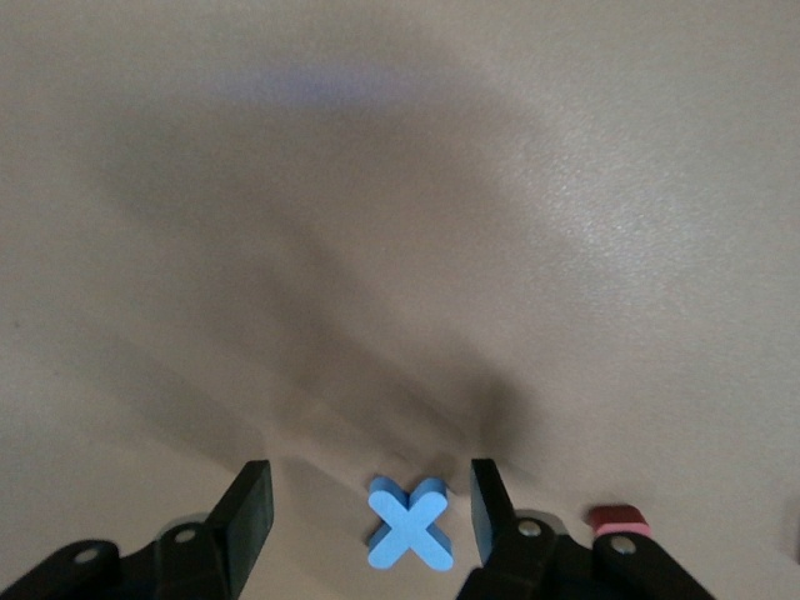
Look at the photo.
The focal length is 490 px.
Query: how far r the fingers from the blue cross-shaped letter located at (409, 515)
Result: 1.7cm.
